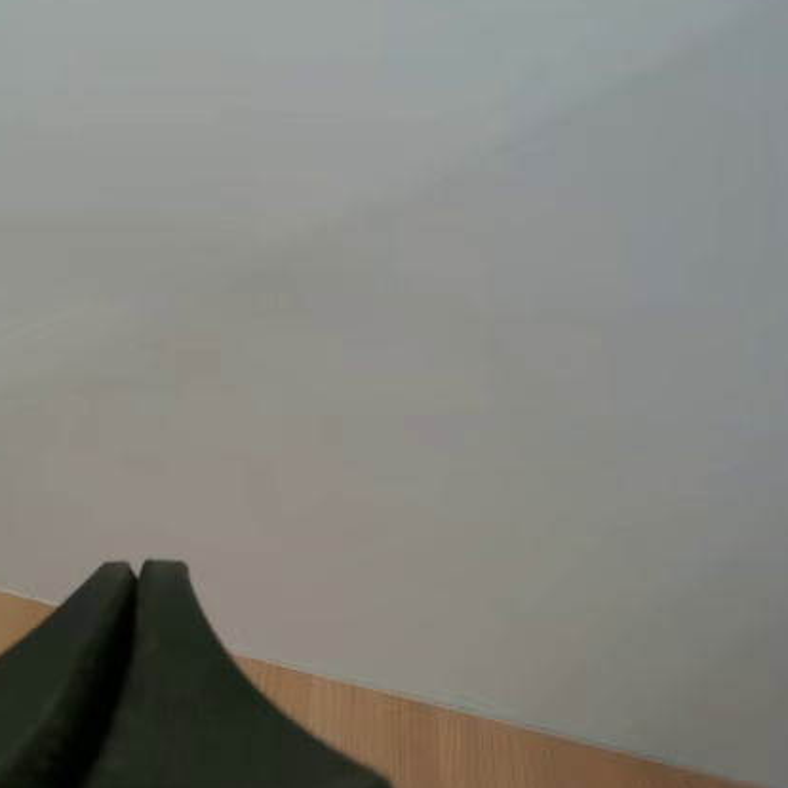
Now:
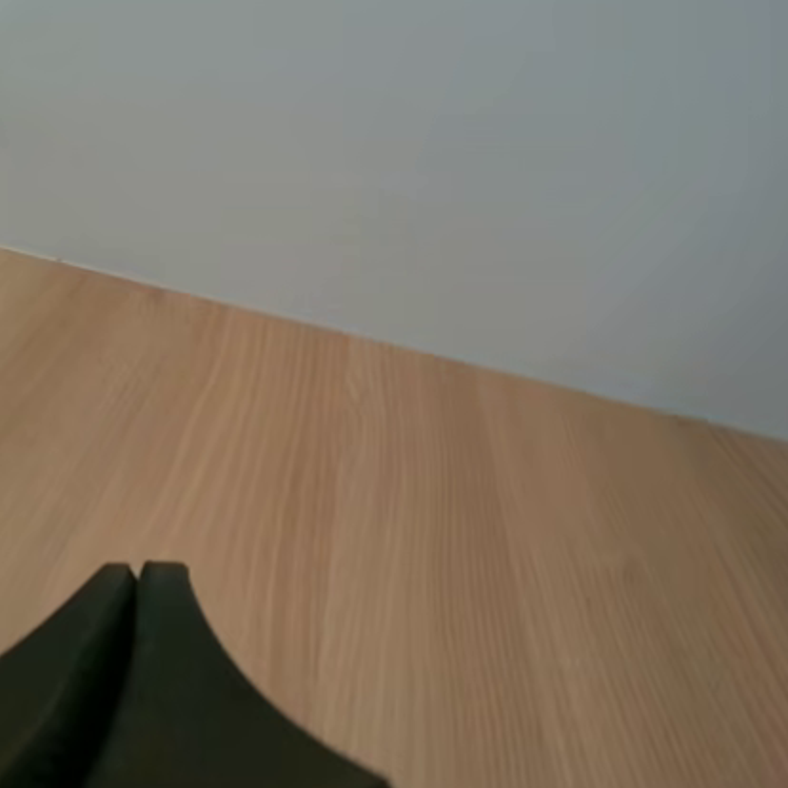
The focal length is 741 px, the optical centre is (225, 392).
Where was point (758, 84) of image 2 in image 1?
[681, 483]
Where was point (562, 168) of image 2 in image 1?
[503, 543]
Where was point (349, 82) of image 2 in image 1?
[292, 468]
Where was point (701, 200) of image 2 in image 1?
[643, 574]
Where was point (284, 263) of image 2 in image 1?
[244, 609]
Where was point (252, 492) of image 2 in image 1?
out of view
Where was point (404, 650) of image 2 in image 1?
out of view
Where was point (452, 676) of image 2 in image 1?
out of view
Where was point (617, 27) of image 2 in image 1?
[540, 434]
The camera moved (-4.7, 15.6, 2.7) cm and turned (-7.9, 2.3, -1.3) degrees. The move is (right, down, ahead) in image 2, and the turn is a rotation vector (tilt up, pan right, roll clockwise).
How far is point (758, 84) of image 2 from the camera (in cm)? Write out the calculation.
In image 1: (681, 483)
Lens distortion: small
Without the rotation = (681, 483) rotated by (7.9, -2.3, 1.3) degrees = (637, 389)
Disparity in y = 389 - 84 = 305 px
Pixels from centre = 389 - 392 = -3 px
Depth = (focal length * move down - pixels from centre * move ahead) / disparity = (741 * 15.6 - (-3) * 2.7) / 305 = (11559.6 - (-8.1)) / 305 = 11567.7 / 305 = 37.9 cm
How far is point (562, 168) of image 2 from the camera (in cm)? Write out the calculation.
In image 1: (503, 543)
Lens distortion: small
Without the rotation = (503, 543) rotated by (7.9, -2.3, 1.3) degrees = (463, 443)
Disparity in y = 443 - 168 = 275 px
Pixels from centre = 443 - 392 = 51 px
Depth = (focal length * move down - pixels from centre * move ahead) / disparity = (741 * 15.6 - 51 * 2.7) / 275 = (11559.6 - 137.7) / 275 = 11421.9 / 275 = 41.5 cm
